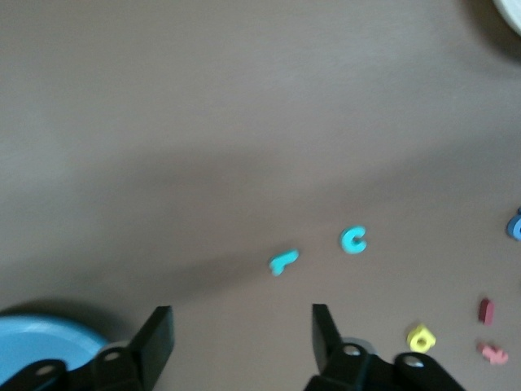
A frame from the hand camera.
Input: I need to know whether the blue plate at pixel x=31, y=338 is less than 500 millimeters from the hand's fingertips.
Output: yes
